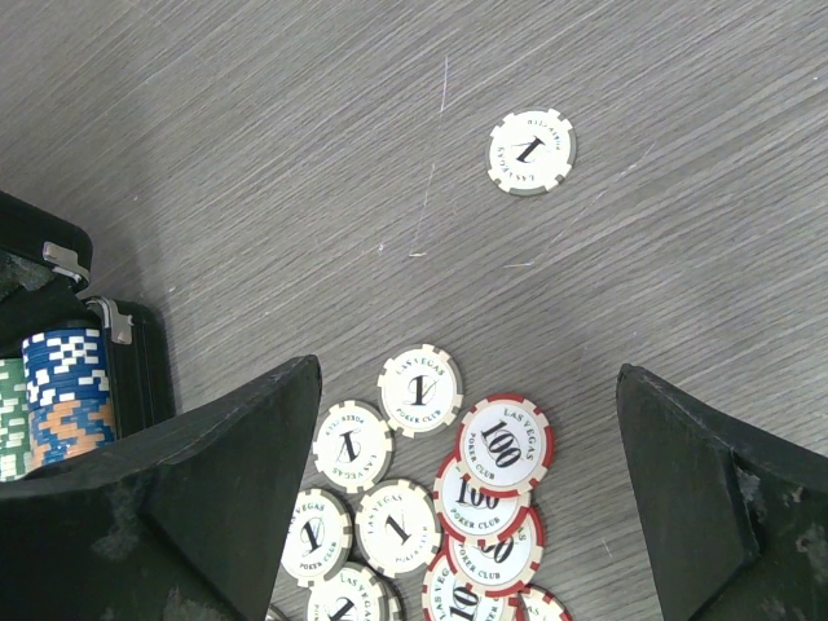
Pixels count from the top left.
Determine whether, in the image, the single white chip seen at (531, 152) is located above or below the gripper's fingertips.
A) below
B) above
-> B
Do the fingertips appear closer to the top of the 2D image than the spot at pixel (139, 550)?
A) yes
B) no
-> A
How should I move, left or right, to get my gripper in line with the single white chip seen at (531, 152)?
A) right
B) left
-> A
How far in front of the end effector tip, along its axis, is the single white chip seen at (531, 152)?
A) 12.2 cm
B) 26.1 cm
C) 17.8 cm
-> A
